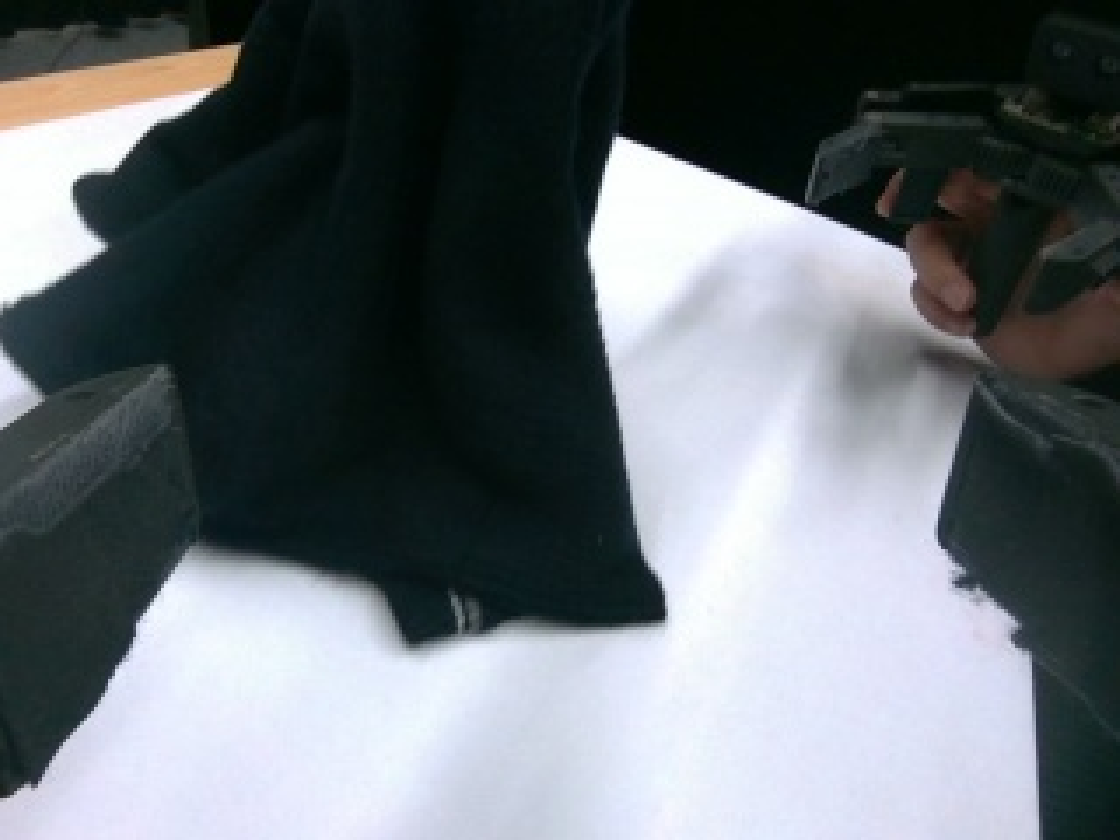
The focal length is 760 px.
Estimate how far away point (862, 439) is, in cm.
34.5
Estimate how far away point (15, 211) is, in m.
0.343
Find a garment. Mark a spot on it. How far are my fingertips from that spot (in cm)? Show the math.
Where the fingertips would meet: pixel (579, 433), depth ≈ 11.2 cm
Garment: pixel (383, 316), depth ≈ 20.5 cm
Ahead = object depth − fingertip depth = 20.5 − 11.2 = 9.3 cm
Right of the fingertips ≈ -4.4 cm
Down from the fingertips ≈ -3.0 cm
Total distance = √(ahead² + right² + down²) = √(9.3² + (-4.4)² + (-3.0)²) = 10.7 cm
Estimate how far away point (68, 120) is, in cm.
42.0
